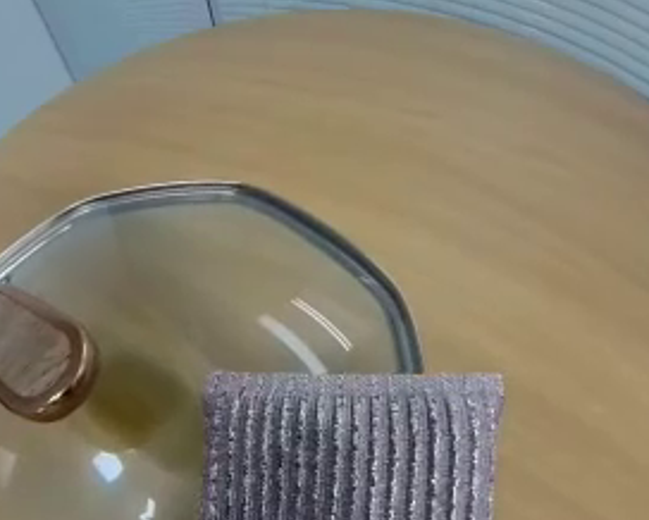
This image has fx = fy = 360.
the spot at (258, 120) z-depth ... 303 millimetres
deeper object, the spot at (356, 182) vs the spot at (77, 506) ... the spot at (356, 182)
closer: the spot at (447, 189) or the spot at (77, 332) ... the spot at (77, 332)
measured depth of the spot at (437, 141) ... 284 millimetres
camera-to-spot at (65, 456) distance ... 116 millimetres
the spot at (437, 141) → the spot at (77, 506) length ... 320 millimetres
